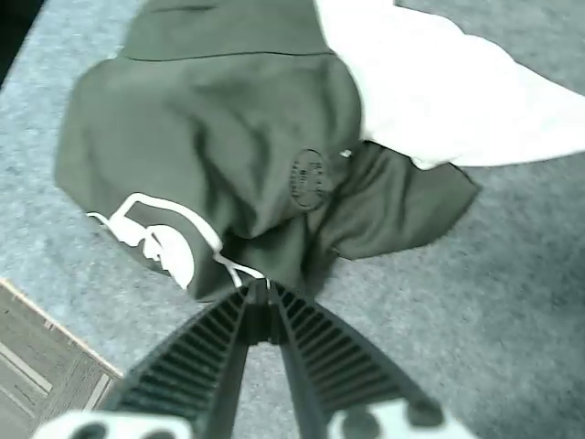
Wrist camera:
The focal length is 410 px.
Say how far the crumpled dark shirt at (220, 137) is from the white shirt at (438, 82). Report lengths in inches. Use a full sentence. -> The vector from the crumpled dark shirt at (220, 137) to the white shirt at (438, 82) has a length of 5.2 inches.
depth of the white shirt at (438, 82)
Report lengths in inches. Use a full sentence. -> The z-distance from the camera to the white shirt at (438, 82) is 9.6 inches.
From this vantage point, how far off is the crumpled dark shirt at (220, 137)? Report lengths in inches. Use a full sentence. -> The crumpled dark shirt at (220, 137) has a depth from the camera of 8.9 inches.
